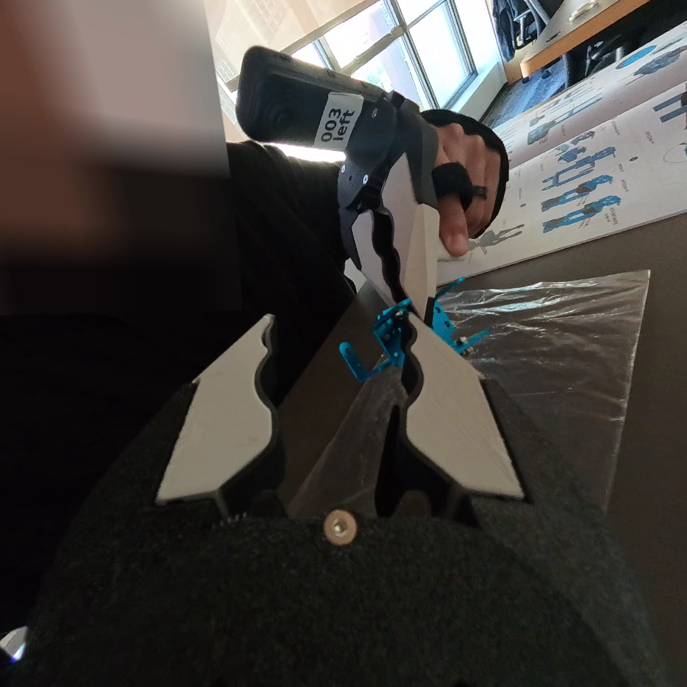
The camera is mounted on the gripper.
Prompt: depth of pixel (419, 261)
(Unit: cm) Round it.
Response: 16 cm

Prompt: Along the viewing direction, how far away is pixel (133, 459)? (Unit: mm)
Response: 68 mm

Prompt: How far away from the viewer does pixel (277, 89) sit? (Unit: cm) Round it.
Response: 16 cm

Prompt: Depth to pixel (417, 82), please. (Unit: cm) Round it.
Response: 303 cm

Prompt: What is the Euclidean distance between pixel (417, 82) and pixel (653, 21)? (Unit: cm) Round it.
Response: 316 cm

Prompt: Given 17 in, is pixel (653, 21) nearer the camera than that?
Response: no

